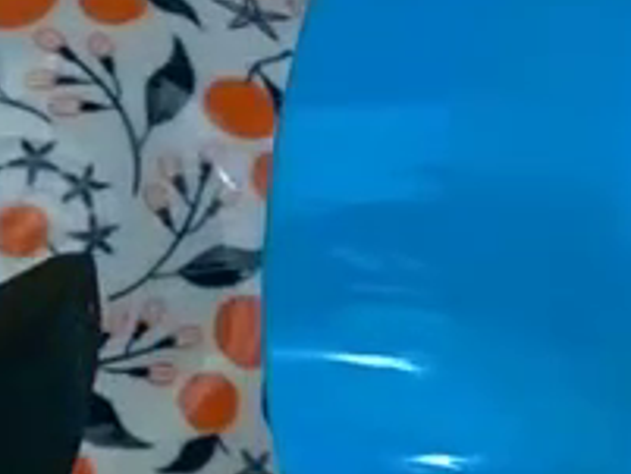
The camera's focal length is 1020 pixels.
extra camera distance point (x=343, y=425) compared to point (x=76, y=444) = 2.3cm.
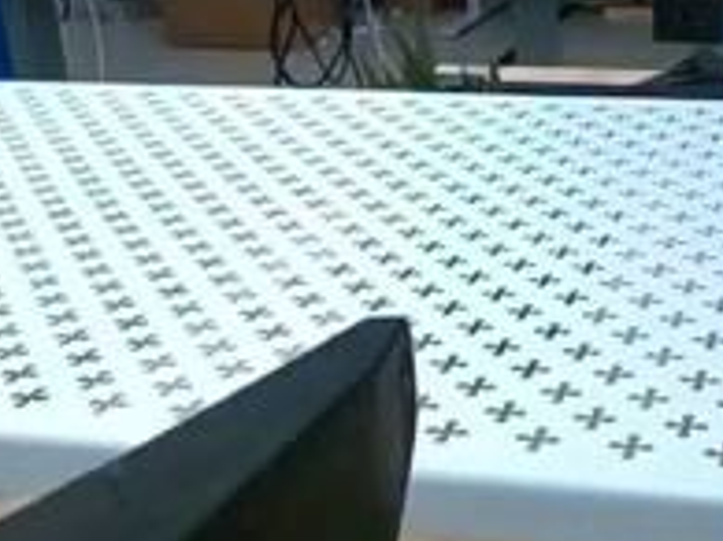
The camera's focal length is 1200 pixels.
extra camera distance point (x=161, y=20) compared to point (x=387, y=101) = 347.6cm.
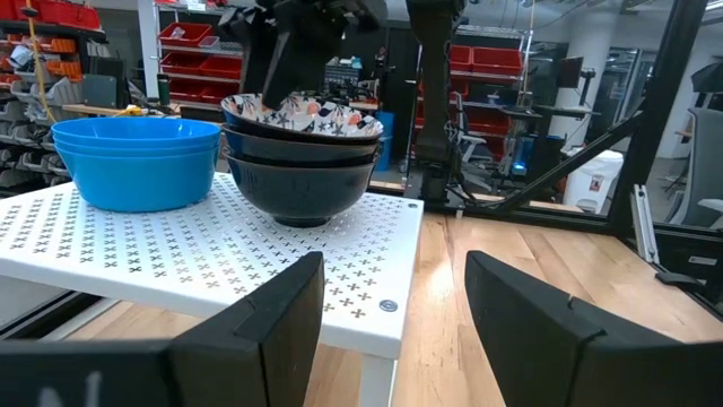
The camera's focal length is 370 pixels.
extra camera distance point (x=581, y=172) compared to point (x=42, y=52) = 136.3cm.
